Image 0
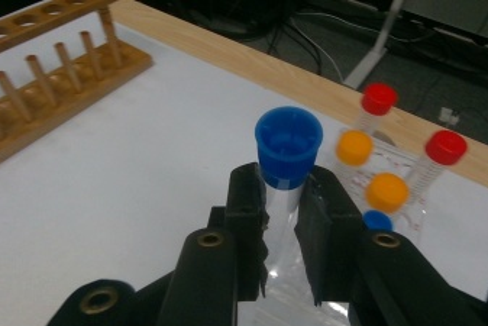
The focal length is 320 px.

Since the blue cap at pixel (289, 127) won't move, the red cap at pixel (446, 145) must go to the left in the image to meet it.
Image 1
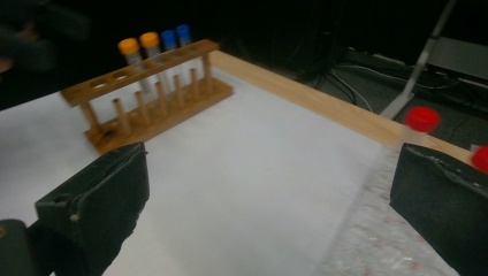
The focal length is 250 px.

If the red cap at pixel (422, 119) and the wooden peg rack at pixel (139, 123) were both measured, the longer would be the wooden peg rack.
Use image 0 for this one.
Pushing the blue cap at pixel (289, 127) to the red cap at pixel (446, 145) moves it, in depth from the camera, farther
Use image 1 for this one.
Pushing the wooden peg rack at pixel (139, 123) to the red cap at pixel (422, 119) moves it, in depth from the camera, closer
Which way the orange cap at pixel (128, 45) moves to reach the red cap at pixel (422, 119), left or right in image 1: right.
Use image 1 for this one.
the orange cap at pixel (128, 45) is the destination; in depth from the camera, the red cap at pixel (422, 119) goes farther
